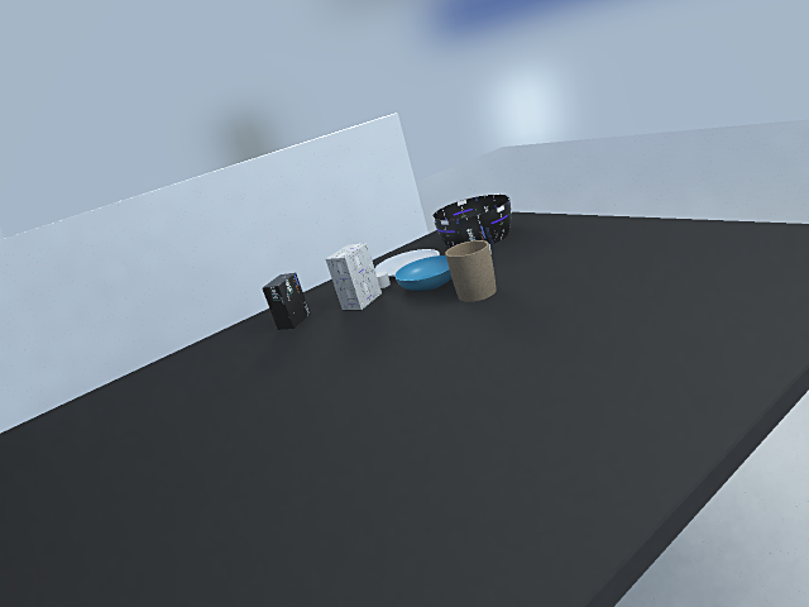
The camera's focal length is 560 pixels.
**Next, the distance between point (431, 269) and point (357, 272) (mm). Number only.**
158

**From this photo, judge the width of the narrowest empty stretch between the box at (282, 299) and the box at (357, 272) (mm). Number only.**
68

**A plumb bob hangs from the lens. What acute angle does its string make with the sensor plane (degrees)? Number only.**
21

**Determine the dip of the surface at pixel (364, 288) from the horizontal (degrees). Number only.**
90

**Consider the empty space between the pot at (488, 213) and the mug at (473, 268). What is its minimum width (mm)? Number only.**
164

